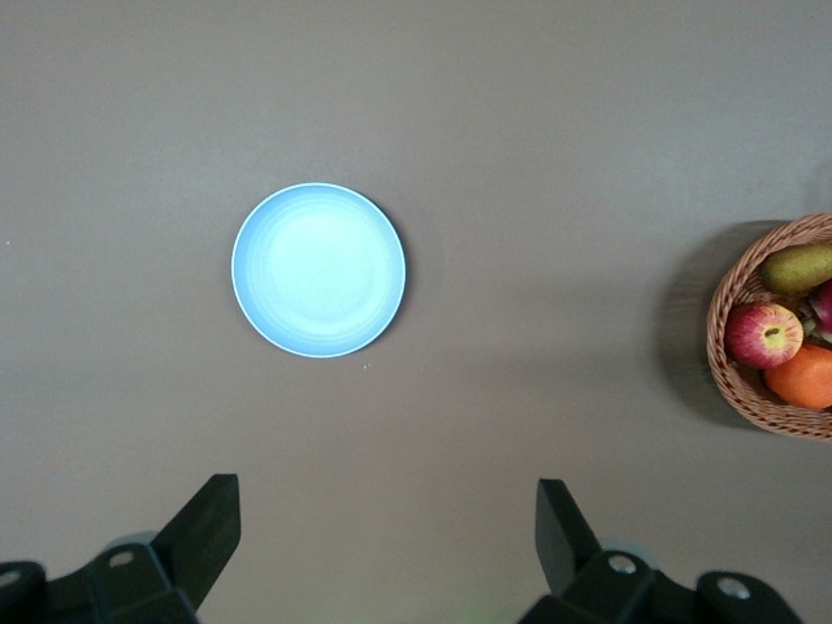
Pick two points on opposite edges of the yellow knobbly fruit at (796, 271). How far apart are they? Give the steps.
True size ~ 4.9 cm
Edge pixels: (796, 246), (796, 293)
Apparent size = 293 - 246 = 47 px
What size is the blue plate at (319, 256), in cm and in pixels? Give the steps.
True size ~ 19.6 cm
Edge pixels: (318, 183), (318, 356)
Apparent size = 356 - 183 = 173 px
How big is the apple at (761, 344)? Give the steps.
True size ~ 6.8 cm
Edge pixels: (757, 367), (770, 304)
Apparent size = sqrt((770 - 757)**2 + (367 - 304)**2) = 64 px
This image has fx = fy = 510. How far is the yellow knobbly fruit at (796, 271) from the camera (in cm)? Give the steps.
Depth = focal length * true size / apparent size = 510 * 4.9 / 47 = 53.2 cm
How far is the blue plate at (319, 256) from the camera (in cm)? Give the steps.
Depth = focal length * true size / apparent size = 510 * 19.6 / 173 = 57.8 cm
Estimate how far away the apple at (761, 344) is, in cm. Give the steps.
Depth = focal length * true size / apparent size = 510 * 6.8 / 64 = 54.2 cm
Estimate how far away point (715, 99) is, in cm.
55.2
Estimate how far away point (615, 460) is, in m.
0.62
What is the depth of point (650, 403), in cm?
61.1
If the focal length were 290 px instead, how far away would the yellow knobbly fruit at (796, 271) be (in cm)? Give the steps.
Depth = focal length * true size / apparent size = 290 * 4.9 / 47 = 30.2 cm
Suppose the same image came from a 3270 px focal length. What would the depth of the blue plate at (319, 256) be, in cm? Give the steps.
Depth = focal length * true size / apparent size = 3270 * 19.6 / 173 = 370.5 cm
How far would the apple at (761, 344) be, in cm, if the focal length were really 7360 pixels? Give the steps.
Depth = focal length * true size / apparent size = 7360 * 6.8 / 64 = 782.0 cm
